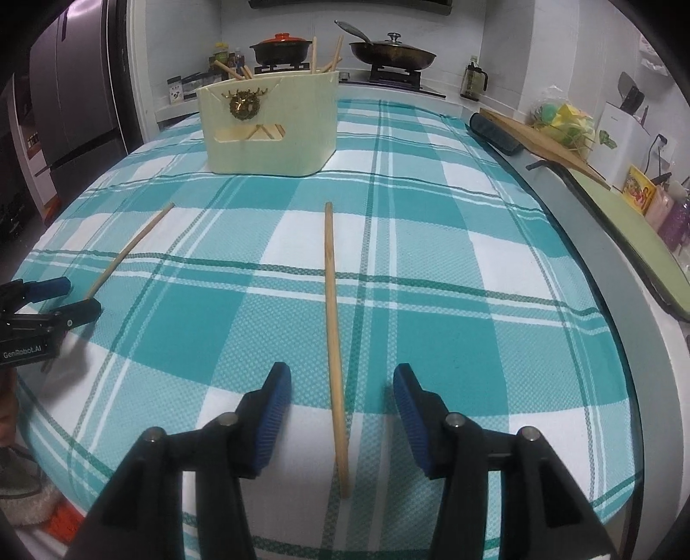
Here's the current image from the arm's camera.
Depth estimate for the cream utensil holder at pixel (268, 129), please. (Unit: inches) 9.5
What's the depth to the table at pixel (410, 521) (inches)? 3.5
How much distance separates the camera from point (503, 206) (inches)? 10.8
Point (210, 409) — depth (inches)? 4.8
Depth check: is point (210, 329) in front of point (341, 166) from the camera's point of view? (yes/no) yes
